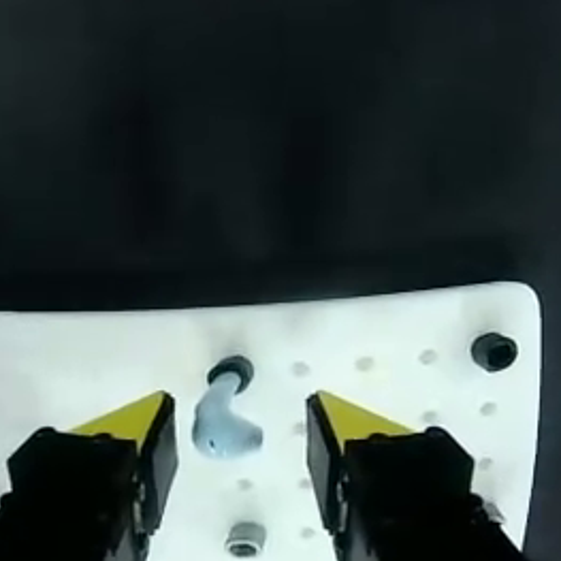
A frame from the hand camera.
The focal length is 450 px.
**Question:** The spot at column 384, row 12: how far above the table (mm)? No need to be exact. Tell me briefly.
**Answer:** It's 0 mm up.

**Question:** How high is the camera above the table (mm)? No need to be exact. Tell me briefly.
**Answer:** It's 141 mm up.

